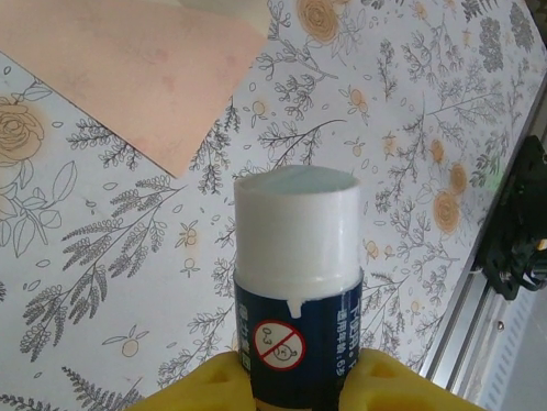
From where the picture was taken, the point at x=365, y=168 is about 32.8 centimeters away.
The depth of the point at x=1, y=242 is 18.8 centimeters.
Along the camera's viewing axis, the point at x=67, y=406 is 19.4 centimeters out.
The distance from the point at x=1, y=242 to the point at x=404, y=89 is 31.6 centimeters.
